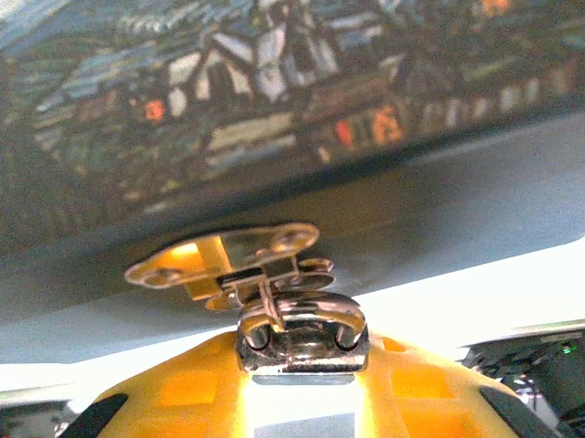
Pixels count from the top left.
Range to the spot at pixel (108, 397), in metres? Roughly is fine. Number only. 0.06
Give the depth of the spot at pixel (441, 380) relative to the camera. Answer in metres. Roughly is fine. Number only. 0.07
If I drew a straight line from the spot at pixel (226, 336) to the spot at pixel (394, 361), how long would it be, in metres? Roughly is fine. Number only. 0.04
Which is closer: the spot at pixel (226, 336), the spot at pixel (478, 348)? spot at pixel (226, 336)
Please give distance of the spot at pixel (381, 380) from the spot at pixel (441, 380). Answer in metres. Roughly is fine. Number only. 0.01
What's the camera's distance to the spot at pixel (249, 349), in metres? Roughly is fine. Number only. 0.08
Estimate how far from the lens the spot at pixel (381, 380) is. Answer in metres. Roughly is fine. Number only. 0.07
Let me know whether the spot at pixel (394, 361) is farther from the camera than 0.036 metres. Yes
